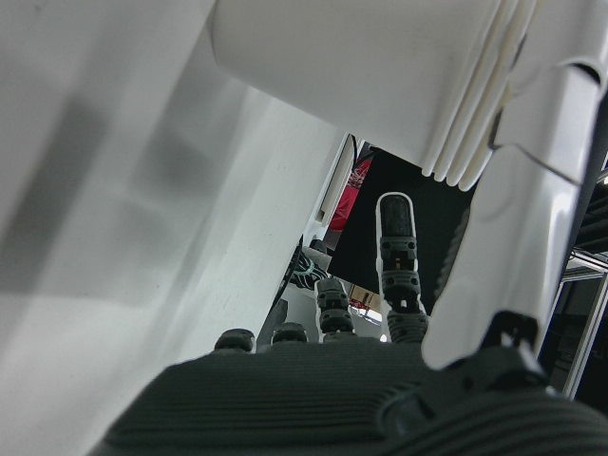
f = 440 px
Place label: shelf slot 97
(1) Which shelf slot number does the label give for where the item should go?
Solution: The label gives shelf slot 97.
(2) Report the depth value at the spot at column 503, row 109.
Solution: 8.7 cm
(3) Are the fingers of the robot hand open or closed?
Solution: The hand is open, with its fingers extended.
(4) Find the distance between the spot at column 480, row 17 and the white cup at column 371, row 67.
Solution: 3.9 cm
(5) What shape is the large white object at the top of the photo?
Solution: It is a rounded, tapered shape like a cup, with ridged rims at its wider end.
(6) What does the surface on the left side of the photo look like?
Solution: It is a plain, smooth, pale surface with soft shadows on it.
(7) what is distance of the white cup at column 371, row 67 to the camera
Solution: 16.3 cm
